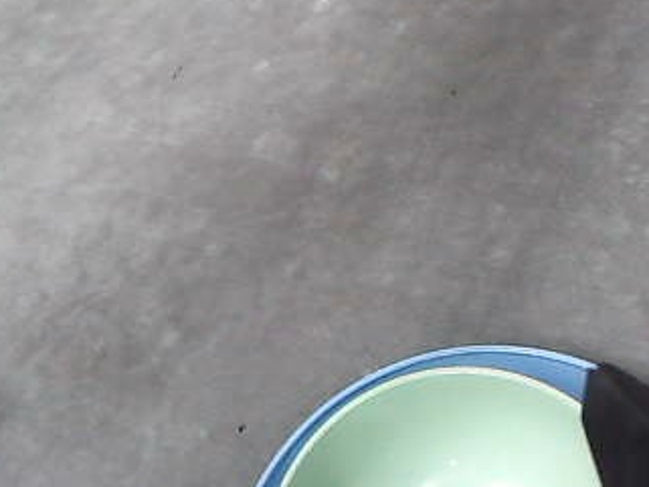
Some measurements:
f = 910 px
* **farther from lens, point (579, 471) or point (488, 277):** Point (488, 277).
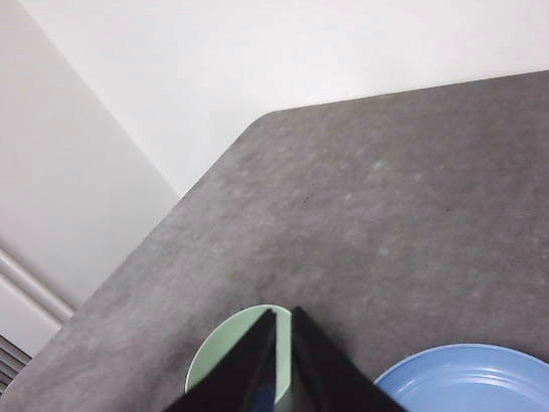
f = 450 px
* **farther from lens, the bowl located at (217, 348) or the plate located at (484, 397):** The bowl.
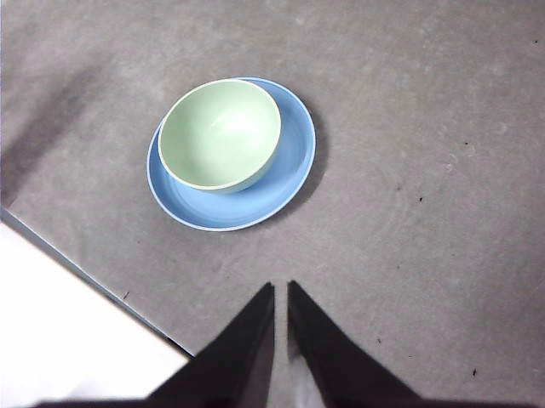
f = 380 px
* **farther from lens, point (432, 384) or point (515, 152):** Point (515, 152).
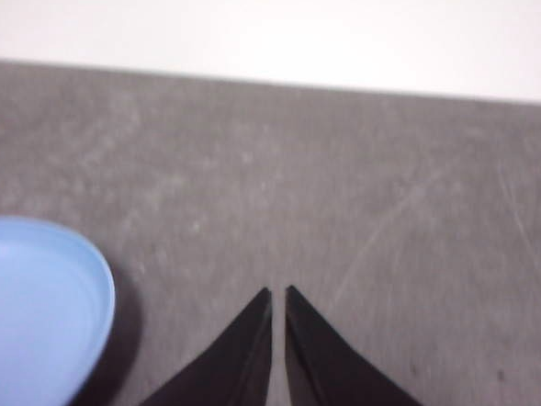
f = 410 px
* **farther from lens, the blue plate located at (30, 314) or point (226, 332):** The blue plate located at (30, 314).
